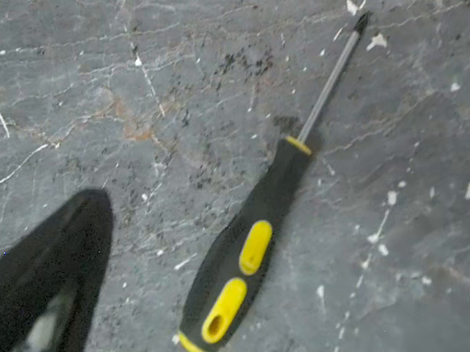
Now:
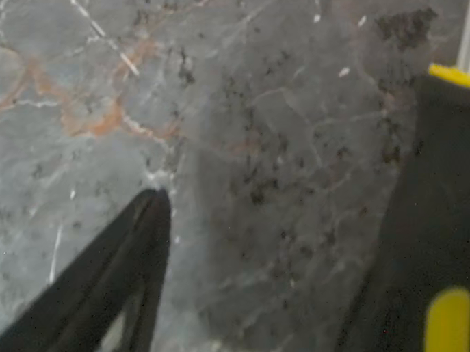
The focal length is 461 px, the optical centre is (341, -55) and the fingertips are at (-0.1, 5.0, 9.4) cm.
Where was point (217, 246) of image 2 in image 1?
[175, 204]
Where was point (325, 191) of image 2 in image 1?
[230, 189]
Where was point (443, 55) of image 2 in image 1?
[294, 135]
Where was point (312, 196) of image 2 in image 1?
[224, 190]
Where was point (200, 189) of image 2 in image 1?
[175, 176]
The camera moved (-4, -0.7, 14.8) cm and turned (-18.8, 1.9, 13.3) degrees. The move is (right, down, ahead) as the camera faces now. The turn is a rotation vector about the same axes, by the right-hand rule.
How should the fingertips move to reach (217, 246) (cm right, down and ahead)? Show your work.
Match in image 1: (175, 204)
Lens distortion: small
With the camera's turn undone = (175, 204) rotated by (18.8, -1.9, -13.3) degrees = (220, 61)
Shift in y = 61 - 246 = -185 px
Pixels from centre = 61 - (-55) = 116 px
Depth = (focal length × move down - pixels from centre × move ahead) / shift = (461 × (-0.7) - 116 × 14.8) / (-185) = (-322.7 - 1716.8) / (-185) = -2039.5 / (-185) = 11.0 cm
Right of the camera ≈ -2.9 cm
Down from the camera ≈ 6.7 cm
From the fingertips = (right, down, depth) - fingertips = (-2.9, 6.7, 11.0) - (-0.1, 5.0, 9.4) = (-2.8, 1.7, 1.6) cm
Between the fingers? no
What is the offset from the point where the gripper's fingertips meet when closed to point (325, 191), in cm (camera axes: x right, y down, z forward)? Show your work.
Match in image 1: (230, 189)
Lens distortion: small, but non-square pixels can throw off triangulation
Depth ≈ 10.3 cm
Right of the camera ≈ -0.3 cm
Down from the camera ≈ 5.2 cm
From the fingertips = (right, down, depth) - fingertips = (-0.3, 5.2, 10.3) - (-0.1, 5.0, 9.4) = (-0.2, 0.2, 0.9) cm
Between the fingers? maybe
